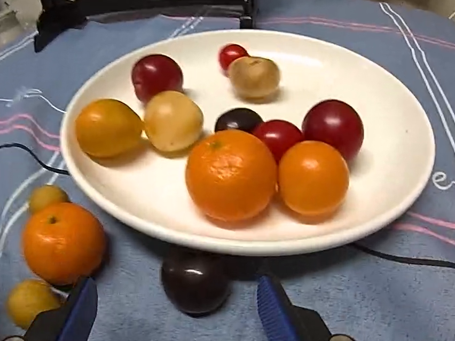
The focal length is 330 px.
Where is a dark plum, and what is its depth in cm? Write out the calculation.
Location: (195, 282)
Edges: (160, 277), (230, 291)
Apparent size = sqrt((230 - 160)**2 + (291 - 277)**2) = 71 px
Actual size ~ 3.0 cm
Distance from the camera = focal length * actual size / apparent size = 330 * 3.0 / 71 = 13.9 cm
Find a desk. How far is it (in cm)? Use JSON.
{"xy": [424, 329], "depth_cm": 11.0}
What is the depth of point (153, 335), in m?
0.137
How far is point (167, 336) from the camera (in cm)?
13.6
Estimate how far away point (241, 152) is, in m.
0.146
